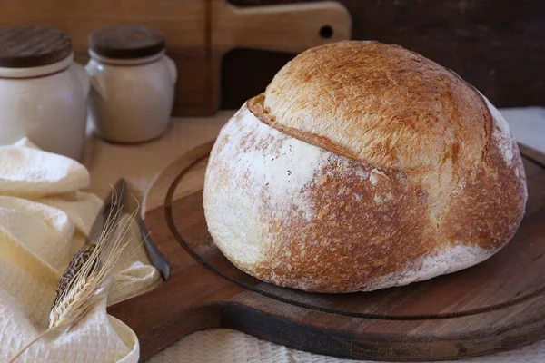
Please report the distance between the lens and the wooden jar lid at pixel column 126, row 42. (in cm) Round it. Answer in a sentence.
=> In this image, the depth of the wooden jar lid at pixel column 126, row 42 is roughly 97 centimeters.
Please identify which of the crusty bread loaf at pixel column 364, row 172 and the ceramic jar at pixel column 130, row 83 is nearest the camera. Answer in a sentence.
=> In this photo, of the crusty bread loaf at pixel column 364, row 172 and the ceramic jar at pixel column 130, row 83, the one closer to the camera is the crusty bread loaf.
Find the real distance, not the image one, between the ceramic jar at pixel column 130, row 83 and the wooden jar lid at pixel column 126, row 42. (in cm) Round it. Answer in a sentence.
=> The 3D distance between the ceramic jar at pixel column 130, row 83 and the wooden jar lid at pixel column 126, row 42 comes to 4 centimeters.
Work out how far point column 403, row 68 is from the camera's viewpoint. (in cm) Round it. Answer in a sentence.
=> The depth of point column 403, row 68 is 79 centimeters.
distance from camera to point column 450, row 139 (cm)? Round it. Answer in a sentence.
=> Point column 450, row 139 appears at a camera distance of 76 centimeters.
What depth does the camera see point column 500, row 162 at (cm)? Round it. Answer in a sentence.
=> Point column 500, row 162 appears at a camera distance of 78 centimeters.
